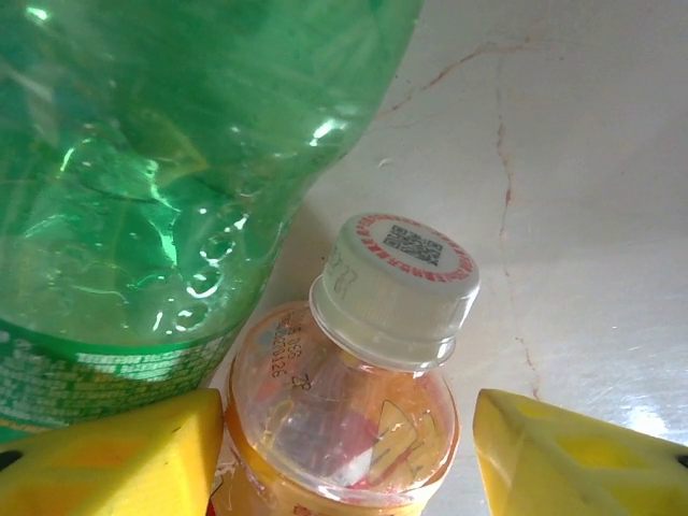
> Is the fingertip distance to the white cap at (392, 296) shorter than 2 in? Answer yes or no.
Yes.
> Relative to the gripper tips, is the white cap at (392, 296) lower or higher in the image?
Higher.
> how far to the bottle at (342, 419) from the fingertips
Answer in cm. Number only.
1.1
